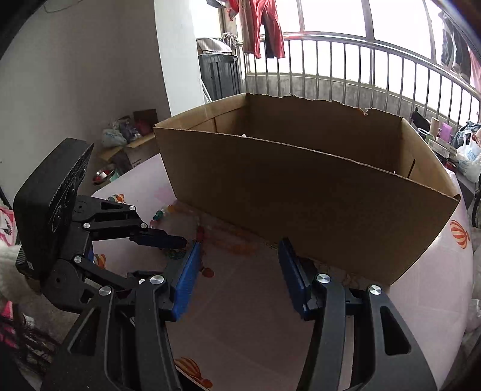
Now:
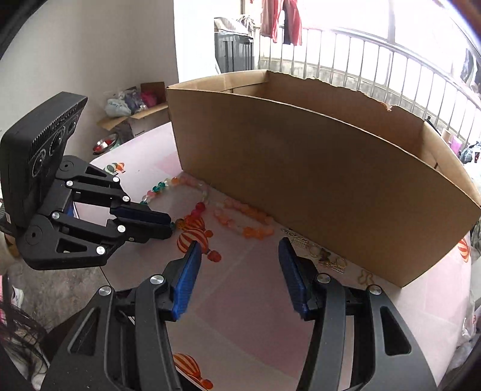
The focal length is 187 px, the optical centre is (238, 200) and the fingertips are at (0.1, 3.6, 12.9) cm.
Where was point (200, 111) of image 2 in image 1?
[185, 147]
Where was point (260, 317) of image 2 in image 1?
[255, 324]
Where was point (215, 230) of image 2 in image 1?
[207, 250]
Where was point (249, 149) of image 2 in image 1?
[232, 178]
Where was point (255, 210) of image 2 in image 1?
[241, 229]
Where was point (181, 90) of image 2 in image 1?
[165, 128]
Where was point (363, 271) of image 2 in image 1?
[347, 274]
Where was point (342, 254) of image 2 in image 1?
[325, 261]
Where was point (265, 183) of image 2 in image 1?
[247, 205]
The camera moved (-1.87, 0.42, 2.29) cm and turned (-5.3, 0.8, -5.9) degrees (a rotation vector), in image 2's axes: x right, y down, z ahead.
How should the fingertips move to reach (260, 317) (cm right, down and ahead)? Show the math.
Match in image 1: (255, 324)
Lens distortion: too large to triangulate
Depth ~ 13.2 cm
Right of the camera ~ 1.8 cm
Down from the camera ~ 9.7 cm
Offset = (right, down, depth) - fingertips = (1.8, 9.7, 13.2) - (0.1, 3.6, 12.9) = (1.7, 6.1, 0.3) cm
Between the fingers? no
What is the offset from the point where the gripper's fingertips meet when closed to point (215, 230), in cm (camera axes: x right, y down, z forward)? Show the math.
Match in image 1: (207, 250)
Lens distortion: small
Corrected for the turn = (207, 250) rotated by (5.3, -0.8, 5.9) degrees = (201, 228)
Disparity in x = 201 - 215 = -14 px
Pixels from centre = 201 - 238 = -37 px
Depth = (focal length * move right - pixels from centre * move ahead) / disparity = (187 * (-1.87) - (-37) * 2.29) / (-14) = (-349.69 - (-84.73)) / (-14) = -264.96 / (-14) = 18.9 cm
Right of the camera = (x - centre x) * depth / focal length = (215 - 238) * 18.9 / 187 = -2.3 cm
Down from the camera = (y - centre y) * depth / focal length = (230 - 200) * 18.9 / 187 = 3.0 cm
Offset = (right, down, depth) - fingertips = (-2.3, 3.0, 18.9) - (0.1, 3.6, 12.9) = (-2.4, -0.6, 6.0) cm
Between the fingers? no
